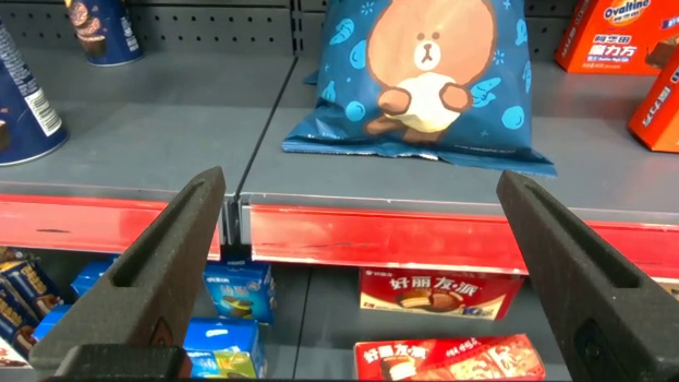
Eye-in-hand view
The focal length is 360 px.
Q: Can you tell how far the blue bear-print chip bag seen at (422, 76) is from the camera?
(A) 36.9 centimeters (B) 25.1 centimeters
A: (B) 25.1 centimeters
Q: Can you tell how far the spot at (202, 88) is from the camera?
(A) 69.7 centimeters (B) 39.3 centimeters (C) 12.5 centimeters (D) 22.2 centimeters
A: (B) 39.3 centimeters
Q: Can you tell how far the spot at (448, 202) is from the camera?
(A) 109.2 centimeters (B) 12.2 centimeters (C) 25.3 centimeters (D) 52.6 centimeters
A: (C) 25.3 centimeters
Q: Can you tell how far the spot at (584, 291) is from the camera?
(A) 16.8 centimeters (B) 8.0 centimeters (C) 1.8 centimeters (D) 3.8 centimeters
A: (B) 8.0 centimeters
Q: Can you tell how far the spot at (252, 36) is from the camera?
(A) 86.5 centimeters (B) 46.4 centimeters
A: (B) 46.4 centimeters
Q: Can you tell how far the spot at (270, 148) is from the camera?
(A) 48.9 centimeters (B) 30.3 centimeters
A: (B) 30.3 centimeters
